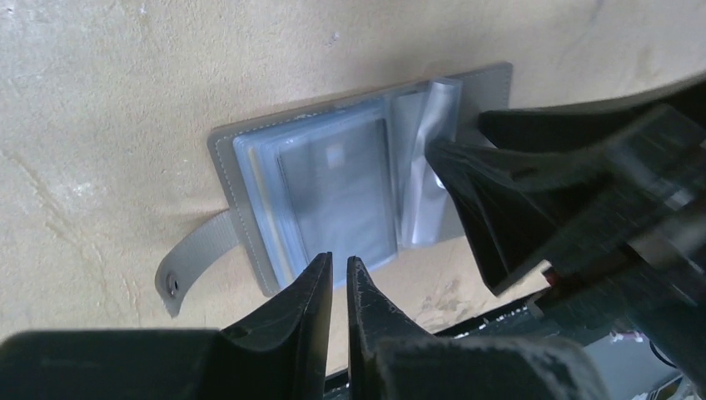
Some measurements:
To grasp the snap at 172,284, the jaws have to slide left.
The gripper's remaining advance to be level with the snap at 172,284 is 0.007 metres.
